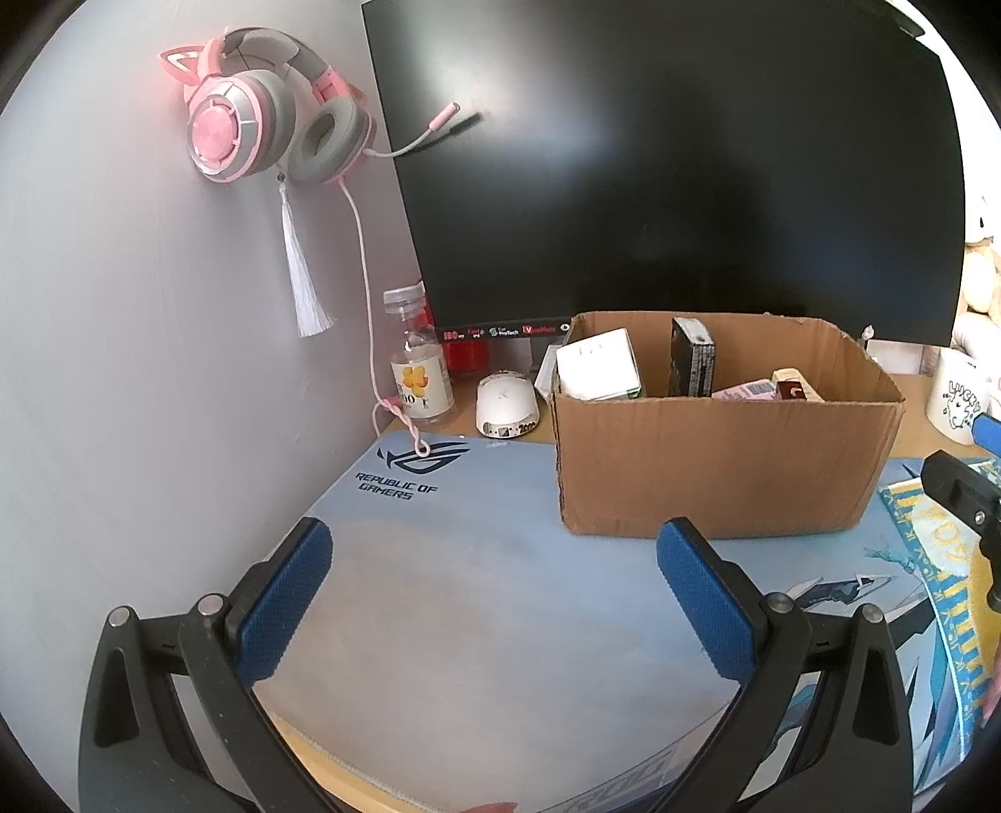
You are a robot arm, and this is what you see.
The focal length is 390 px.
[request] Compute the depth of the white mouse in camera coordinates. Answer in centimeters. Number only.
[reply] 37.4
[request] Compute the depth of the brown cardboard box in camera coordinates. Answer in centimeters. Number only.
[reply] 17.8
[request] Compute the depth of the black monitor in camera coordinates. Answer in centimeters. Number only.
[reply] 23.2
[request] Let's figure out how wide the white mouse is. Answer in centimeters. Number only.
[reply] 6.0
[request] So how far is the white mouse at <505, 396> from the black monitor at <637, 154> (centimeters)? Number only.
[reply] 25.0
